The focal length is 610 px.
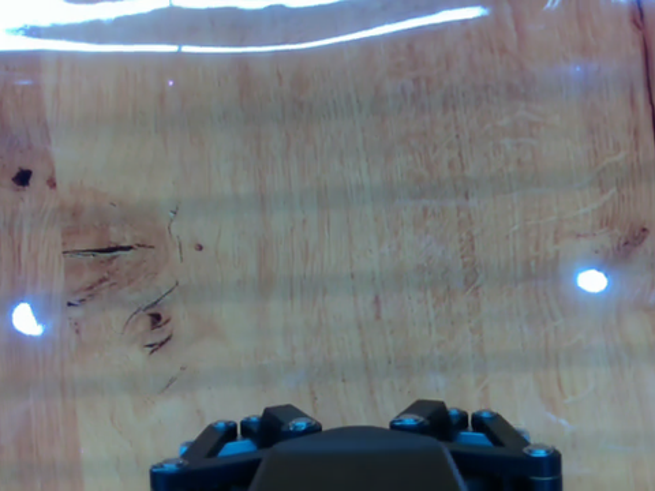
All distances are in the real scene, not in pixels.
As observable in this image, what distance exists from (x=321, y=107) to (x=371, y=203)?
49 millimetres

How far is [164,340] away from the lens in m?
0.294

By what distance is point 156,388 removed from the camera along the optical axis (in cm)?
29.5

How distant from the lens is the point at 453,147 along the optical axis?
274 millimetres

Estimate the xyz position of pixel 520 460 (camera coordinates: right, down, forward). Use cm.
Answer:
(4.1, 4.5, 12.7)

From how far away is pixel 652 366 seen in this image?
0.880ft

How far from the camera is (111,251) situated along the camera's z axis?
29.4cm

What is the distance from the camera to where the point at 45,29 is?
0.292 m

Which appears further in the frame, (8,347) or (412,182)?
(8,347)

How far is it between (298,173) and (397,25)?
3.12 inches

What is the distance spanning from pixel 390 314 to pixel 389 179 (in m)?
0.062

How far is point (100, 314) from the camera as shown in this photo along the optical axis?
0.297m

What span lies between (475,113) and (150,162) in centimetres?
15.0

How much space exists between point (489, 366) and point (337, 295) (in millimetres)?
76

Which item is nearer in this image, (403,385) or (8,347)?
(403,385)

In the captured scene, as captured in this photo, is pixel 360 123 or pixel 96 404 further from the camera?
pixel 96 404

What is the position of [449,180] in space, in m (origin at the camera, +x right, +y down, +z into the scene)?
(0.055, -0.029, 0.275)

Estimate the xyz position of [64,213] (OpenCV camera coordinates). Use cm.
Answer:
(-12.2, -1.5, 29.6)

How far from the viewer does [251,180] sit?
0.935 feet

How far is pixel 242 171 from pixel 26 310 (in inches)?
4.83

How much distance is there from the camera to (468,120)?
272 mm
